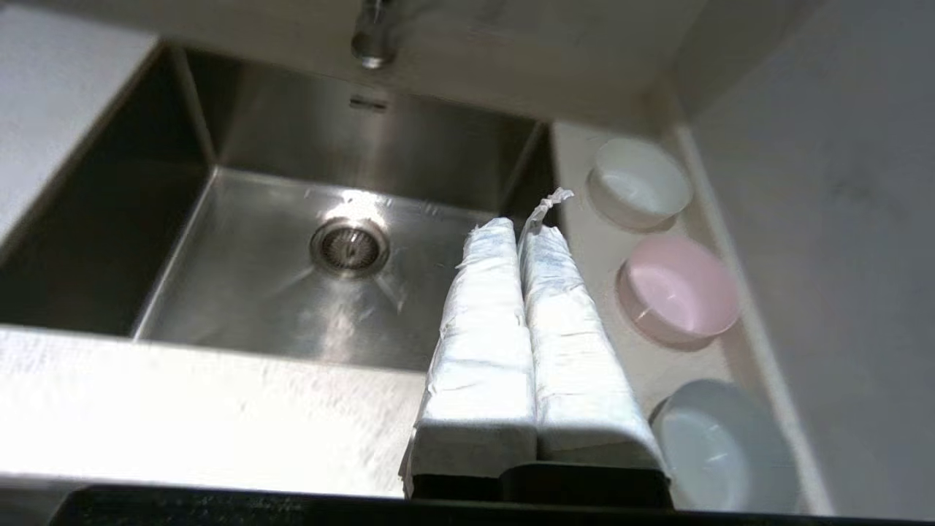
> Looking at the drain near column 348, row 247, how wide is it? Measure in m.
Just about 0.116 metres.
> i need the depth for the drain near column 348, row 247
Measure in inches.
Looks like 28.0 inches.
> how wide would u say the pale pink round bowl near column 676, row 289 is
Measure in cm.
About 11.9 centimetres.
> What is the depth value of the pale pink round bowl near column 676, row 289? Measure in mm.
About 515 millimetres from the camera.
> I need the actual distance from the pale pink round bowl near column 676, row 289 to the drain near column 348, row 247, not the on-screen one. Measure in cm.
Approximately 45.5 centimetres.
